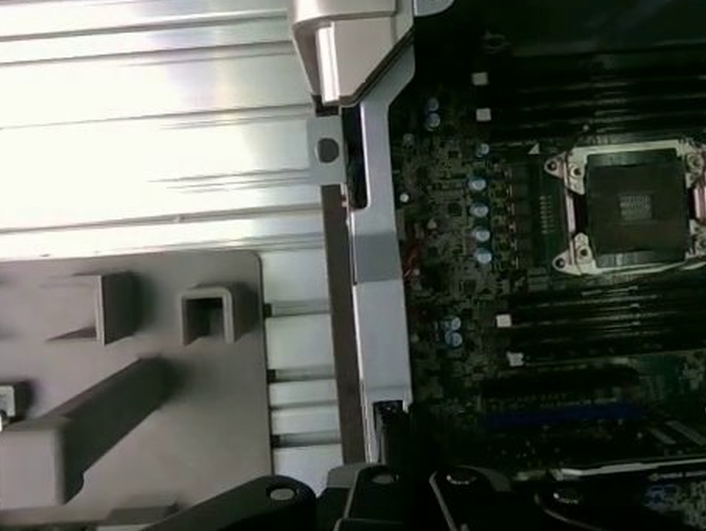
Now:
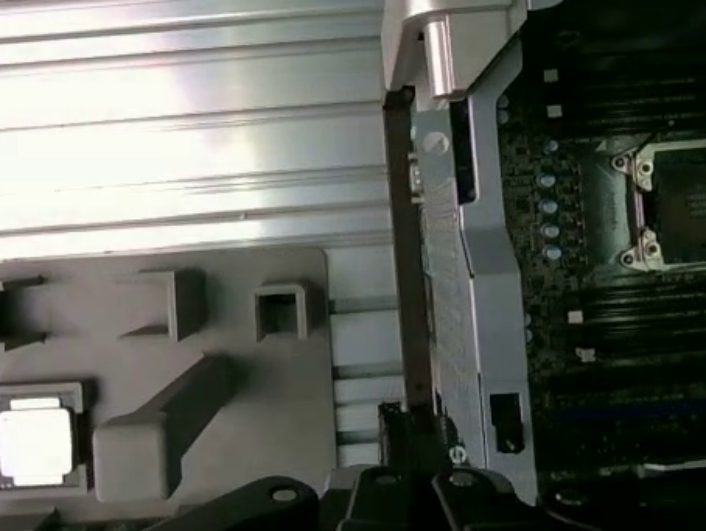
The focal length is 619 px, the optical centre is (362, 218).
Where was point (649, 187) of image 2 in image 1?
[581, 191]
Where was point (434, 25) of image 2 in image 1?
[323, 31]
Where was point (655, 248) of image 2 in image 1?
[586, 251]
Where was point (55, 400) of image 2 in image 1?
out of view
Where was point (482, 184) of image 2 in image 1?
[374, 190]
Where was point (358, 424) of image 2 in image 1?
[296, 427]
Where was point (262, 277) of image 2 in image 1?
[194, 281]
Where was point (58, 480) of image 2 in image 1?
out of view
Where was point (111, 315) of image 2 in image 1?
[45, 318]
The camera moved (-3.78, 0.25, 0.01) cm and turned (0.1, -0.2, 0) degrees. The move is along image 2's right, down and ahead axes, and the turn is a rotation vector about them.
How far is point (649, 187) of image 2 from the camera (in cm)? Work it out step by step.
Same point in image 1: (581, 191)
Lens distortion: small
Without the rotation = (581, 191) rotated by (-0.1, 0.2, 0) degrees = (583, 192)
Parallax in x = 583 - 649 = -66 px
Pixels from centre = 583 - 362 = 221 px
Depth = (focal length * move right - pixels from centre * move ahead) / parallax = (619 * (-3.78) - 221 * 0.01) / (-66) = (-2339.82 - 2.21) / (-66) = -2342.03 / (-66) = 35.5 cm
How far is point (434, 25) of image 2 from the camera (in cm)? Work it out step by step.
Same point in image 1: (323, 31)
Lens distortion: small
Without the rotation = (323, 31) rotated by (-0.1, 0.2, 0) degrees = (325, 32)
Parallax in x = 325 - 434 = -109 px
Pixels from centre = 325 - 362 = -37 px
Depth = (focal length * move right - pixels from centre * move ahead) / parallax = (619 * (-3.78) - (-37) * 0.01) / (-109) = (-2339.82 - (-0.37)) / (-109) = -2339.45 / (-109) = 21.5 cm
